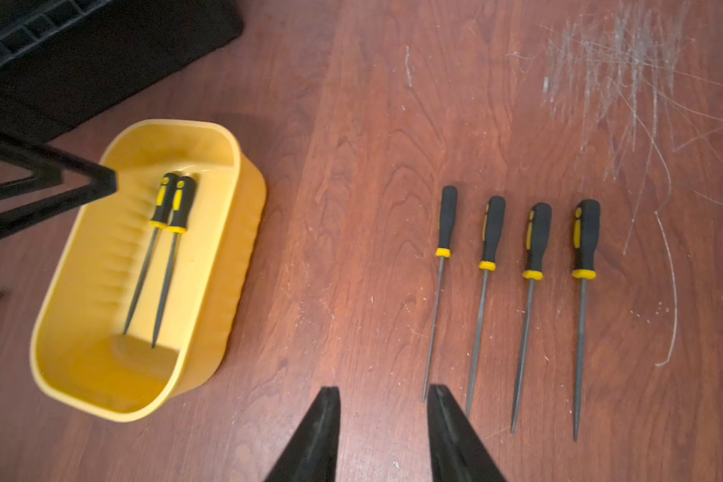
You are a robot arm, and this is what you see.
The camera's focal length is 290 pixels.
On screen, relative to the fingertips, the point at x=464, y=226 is higher.
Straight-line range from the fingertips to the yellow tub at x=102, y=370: 337 millimeters.
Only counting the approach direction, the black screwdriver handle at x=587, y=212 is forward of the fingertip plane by 157 millimeters.
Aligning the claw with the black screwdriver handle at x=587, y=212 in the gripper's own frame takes 163 millimeters right and 3 millimeters up.
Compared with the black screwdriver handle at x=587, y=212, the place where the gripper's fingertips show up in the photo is lower.
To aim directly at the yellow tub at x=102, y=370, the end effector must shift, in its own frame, down.
